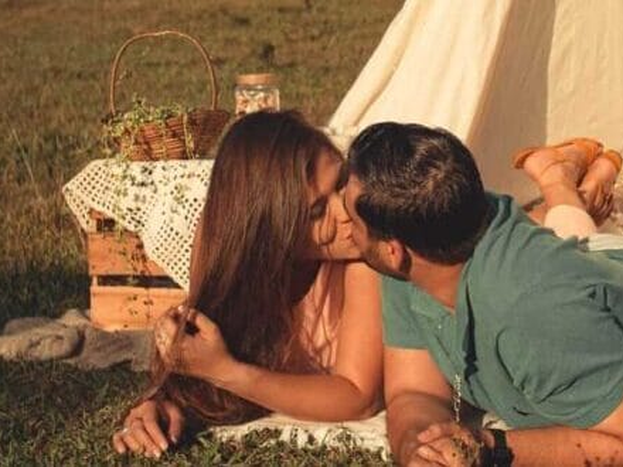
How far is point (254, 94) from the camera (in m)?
5.520
